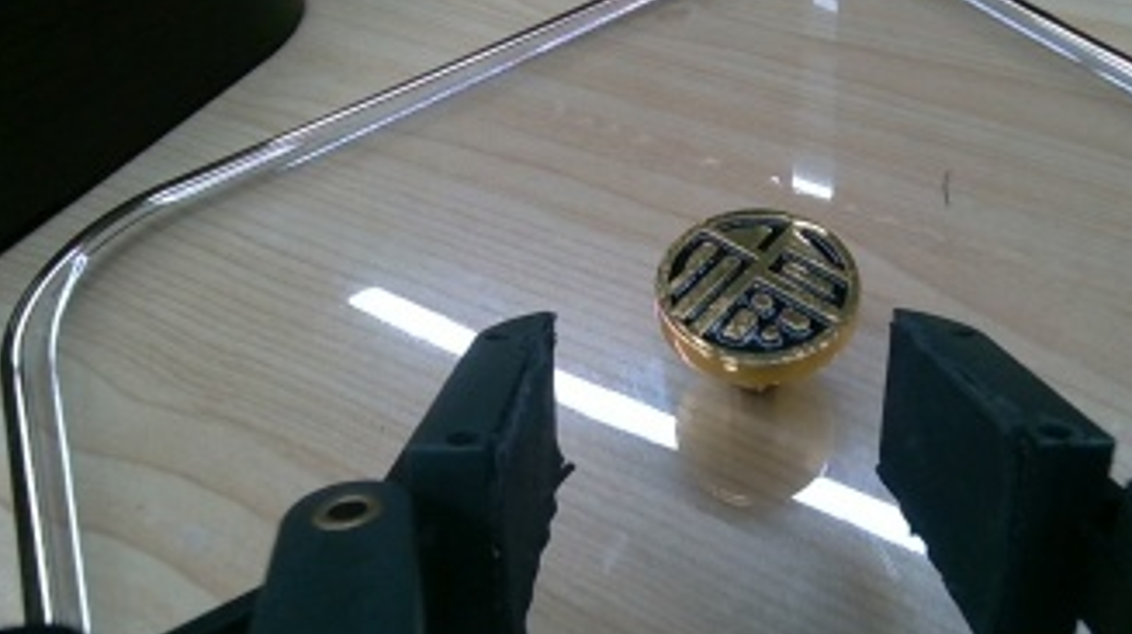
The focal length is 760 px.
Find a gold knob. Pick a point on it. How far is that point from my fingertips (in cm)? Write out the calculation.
Where the fingertips would meet: at (716, 358), depth: about 11.2 cm
Gold knob: at (756, 289), depth: about 12.0 cm
Ahead = object depth - fingertip depth = 12.0 - 11.2 = 0.8 cm
Right of the fingertips: about 0.7 cm
Down from the fingertips: about -1.1 cm
Total distance = sqrt(ahead^2 + right^2 + down^2) = sqrt(0.8^2 + 0.7^2 + (-1.1)^2) = 1.5 cm
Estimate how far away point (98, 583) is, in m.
0.131
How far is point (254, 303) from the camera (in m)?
0.168
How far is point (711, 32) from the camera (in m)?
0.215
